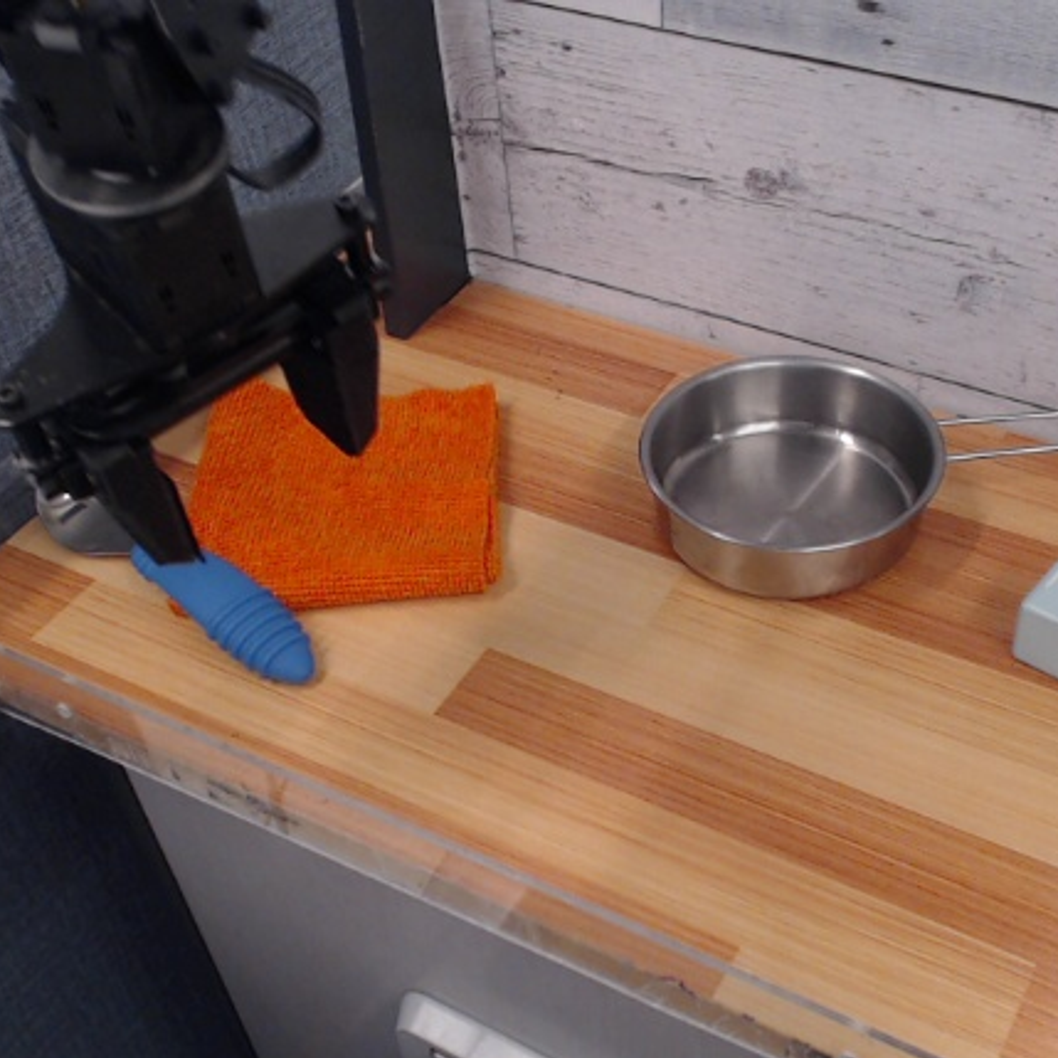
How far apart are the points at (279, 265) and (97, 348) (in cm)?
4.6
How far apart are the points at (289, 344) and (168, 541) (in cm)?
5.8
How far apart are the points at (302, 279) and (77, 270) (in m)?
0.052
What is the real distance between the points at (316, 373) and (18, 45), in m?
0.123
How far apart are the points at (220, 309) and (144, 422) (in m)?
0.035
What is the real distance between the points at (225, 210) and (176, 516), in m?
0.081
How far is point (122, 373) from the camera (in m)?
0.336
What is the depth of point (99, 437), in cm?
34.3
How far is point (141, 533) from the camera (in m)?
0.365
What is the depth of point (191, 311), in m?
0.337
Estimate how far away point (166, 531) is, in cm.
37.0
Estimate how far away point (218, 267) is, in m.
0.335
